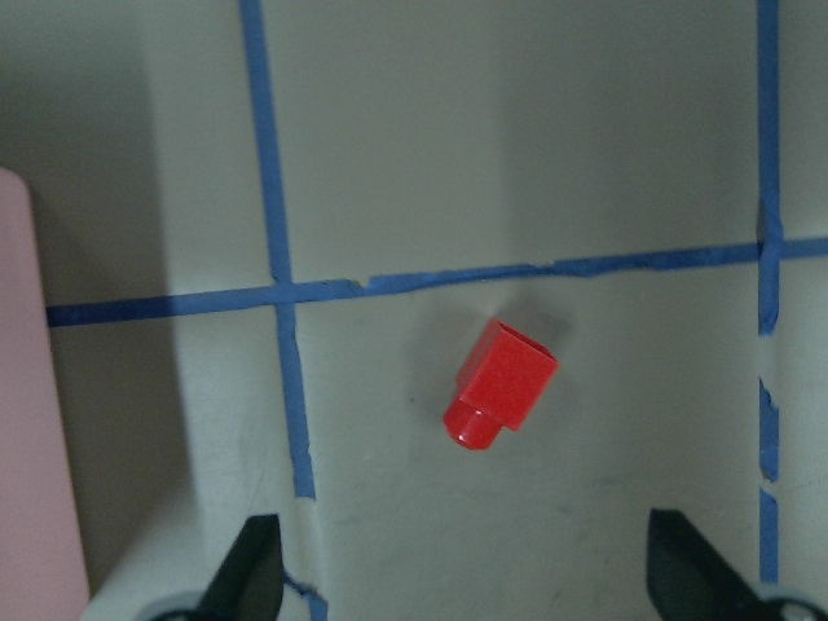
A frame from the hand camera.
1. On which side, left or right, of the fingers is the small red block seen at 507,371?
right
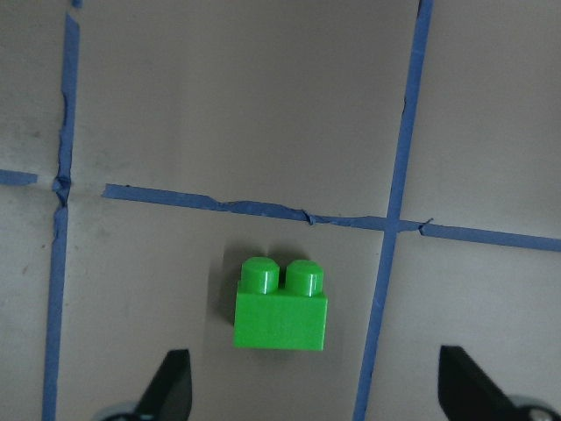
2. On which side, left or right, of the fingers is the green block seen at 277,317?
left
